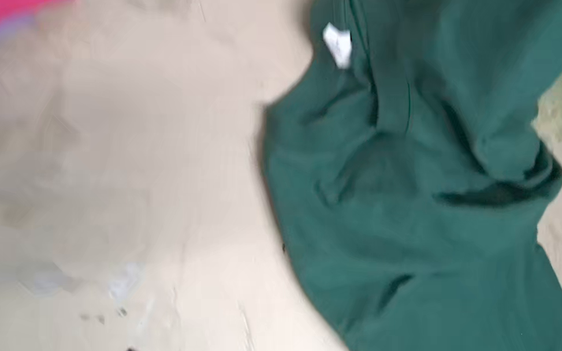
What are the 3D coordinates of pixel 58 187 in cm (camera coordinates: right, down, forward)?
(-12.1, 0.5, 22.5)

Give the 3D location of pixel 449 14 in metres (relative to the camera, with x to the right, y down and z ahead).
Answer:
(0.120, -0.107, 0.260)

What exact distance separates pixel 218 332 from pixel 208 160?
0.10 meters

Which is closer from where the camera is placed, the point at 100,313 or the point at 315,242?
the point at 100,313

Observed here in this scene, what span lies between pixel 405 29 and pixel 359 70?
4.6 cm

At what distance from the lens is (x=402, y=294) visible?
0.962 feet

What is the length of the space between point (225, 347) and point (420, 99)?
21.4 centimetres

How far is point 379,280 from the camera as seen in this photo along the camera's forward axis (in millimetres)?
289

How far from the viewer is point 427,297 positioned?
30.2 cm

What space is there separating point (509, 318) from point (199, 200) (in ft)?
0.93

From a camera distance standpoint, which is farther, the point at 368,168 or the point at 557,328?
the point at 557,328

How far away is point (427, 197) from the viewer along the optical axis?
0.29 metres

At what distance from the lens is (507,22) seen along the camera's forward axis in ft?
0.80

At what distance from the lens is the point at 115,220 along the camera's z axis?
23.2 centimetres

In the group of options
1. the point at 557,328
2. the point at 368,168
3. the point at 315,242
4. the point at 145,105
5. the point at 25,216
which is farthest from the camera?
the point at 557,328

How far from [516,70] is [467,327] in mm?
193

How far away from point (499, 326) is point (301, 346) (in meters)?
0.19

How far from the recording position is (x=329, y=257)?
276 mm

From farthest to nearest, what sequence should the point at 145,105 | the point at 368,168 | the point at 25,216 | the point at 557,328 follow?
the point at 557,328, the point at 368,168, the point at 145,105, the point at 25,216

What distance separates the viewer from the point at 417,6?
0.28 meters

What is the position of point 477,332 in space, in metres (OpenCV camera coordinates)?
(0.164, 0.121, 0.315)

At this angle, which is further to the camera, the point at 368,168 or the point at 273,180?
the point at 368,168

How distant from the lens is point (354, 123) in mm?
304
